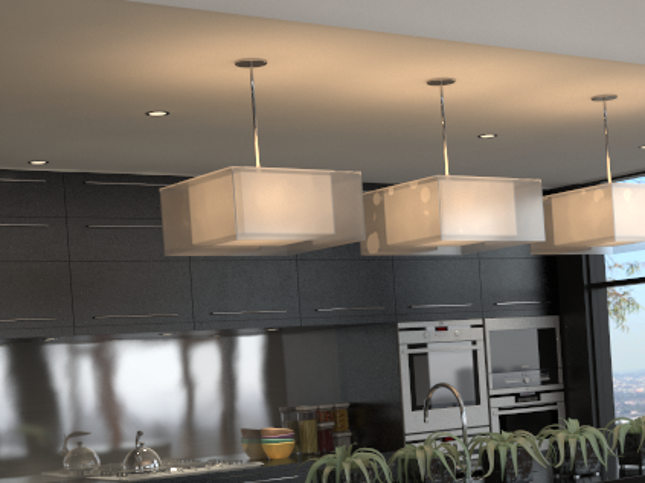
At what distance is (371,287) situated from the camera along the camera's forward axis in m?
8.44

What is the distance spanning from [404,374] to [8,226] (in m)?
2.67

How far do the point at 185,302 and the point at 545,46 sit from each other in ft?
10.4

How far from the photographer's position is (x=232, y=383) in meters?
8.61

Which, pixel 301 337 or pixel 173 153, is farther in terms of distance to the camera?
pixel 301 337

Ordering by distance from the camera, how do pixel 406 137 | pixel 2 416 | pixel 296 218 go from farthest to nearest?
1. pixel 2 416
2. pixel 406 137
3. pixel 296 218

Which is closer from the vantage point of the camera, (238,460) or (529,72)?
(529,72)

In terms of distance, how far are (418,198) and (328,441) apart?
377cm

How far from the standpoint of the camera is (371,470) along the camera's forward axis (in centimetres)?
481

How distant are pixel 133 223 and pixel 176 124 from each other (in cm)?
144

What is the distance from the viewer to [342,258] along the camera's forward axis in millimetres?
8342

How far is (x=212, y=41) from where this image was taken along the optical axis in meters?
4.81

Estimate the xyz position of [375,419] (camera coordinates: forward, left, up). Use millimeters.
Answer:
(8705, -345, -1160)

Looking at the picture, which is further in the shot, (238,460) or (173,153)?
(238,460)

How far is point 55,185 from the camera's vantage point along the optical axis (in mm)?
7381

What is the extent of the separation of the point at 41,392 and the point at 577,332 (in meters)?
3.61

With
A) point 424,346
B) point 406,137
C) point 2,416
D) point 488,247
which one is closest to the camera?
point 488,247

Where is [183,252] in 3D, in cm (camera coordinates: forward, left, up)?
(519, 52, -5)

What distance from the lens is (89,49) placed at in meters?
4.84

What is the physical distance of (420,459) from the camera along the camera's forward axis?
16.1 ft

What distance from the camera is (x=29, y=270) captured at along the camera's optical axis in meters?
7.24

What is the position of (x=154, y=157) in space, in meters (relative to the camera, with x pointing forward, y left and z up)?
(7.18, 0.86, 0.43)

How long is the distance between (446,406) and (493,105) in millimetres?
2954
